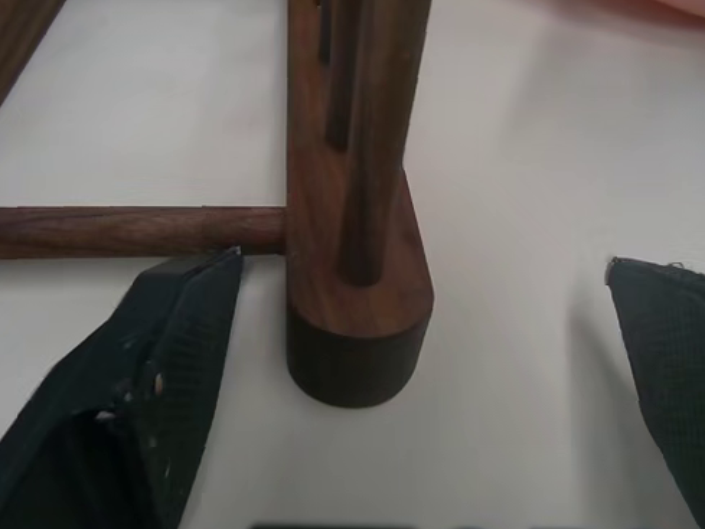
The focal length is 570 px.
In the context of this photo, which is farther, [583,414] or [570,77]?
[570,77]

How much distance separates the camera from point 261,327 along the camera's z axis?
10.9 cm

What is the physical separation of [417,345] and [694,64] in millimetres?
191

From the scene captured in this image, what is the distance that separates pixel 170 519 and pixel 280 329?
0.140 feet

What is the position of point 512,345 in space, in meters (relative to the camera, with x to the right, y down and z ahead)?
(0.032, 0.016, 0.113)

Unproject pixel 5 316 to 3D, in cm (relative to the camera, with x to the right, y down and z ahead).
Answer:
(-6.2, 0.9, 10.5)

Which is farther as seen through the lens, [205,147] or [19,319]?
[205,147]

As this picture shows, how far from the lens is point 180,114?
0.15 m

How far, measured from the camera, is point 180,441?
0.246 feet

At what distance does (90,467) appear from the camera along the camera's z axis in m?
0.06

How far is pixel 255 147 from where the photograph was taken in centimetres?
14.7

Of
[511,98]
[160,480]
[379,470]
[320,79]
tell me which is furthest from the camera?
[511,98]

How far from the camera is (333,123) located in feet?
0.36

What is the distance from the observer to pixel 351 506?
0.09 m

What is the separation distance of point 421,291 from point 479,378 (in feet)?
0.09

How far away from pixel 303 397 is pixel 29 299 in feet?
0.18

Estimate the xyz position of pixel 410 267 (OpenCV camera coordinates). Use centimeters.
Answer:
(1.0, 0.0, 9.4)

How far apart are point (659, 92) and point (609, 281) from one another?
127mm

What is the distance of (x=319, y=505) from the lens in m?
0.09

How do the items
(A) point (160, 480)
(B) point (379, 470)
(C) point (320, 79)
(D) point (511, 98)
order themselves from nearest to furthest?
(A) point (160, 480)
(B) point (379, 470)
(C) point (320, 79)
(D) point (511, 98)

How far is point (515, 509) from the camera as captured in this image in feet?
0.30

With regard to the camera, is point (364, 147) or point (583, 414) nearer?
point (364, 147)

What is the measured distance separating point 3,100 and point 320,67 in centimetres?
8.7
